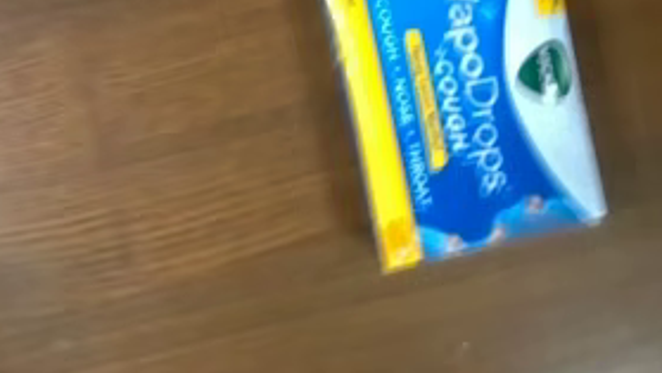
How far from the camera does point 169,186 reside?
29.0cm

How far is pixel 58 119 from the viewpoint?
0.286 metres

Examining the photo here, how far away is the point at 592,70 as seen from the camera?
0.294m

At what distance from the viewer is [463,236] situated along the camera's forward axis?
268 mm

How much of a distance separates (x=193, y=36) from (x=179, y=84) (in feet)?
0.060

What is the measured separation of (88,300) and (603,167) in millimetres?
204

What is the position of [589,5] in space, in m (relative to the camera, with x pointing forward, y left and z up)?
(0.292, -0.100, 0.070)

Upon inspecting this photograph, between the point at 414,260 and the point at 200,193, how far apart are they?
8.4cm

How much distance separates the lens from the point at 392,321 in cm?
30.0

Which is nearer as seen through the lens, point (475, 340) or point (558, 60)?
point (558, 60)

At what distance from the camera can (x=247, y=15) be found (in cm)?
28.5

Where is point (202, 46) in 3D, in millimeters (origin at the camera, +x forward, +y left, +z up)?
(286, 47, 52)

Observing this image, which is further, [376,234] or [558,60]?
[376,234]

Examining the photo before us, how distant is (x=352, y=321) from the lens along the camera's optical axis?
29.9 cm

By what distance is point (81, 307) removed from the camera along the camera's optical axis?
0.962 ft

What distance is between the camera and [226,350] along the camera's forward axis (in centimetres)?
29.8

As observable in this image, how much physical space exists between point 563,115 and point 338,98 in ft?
0.271

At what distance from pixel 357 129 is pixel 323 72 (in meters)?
0.036

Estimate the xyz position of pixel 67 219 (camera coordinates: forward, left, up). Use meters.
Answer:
(0.290, 0.097, -0.012)

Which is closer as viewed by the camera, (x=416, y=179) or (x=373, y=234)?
(x=416, y=179)

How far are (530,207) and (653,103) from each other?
0.075 m
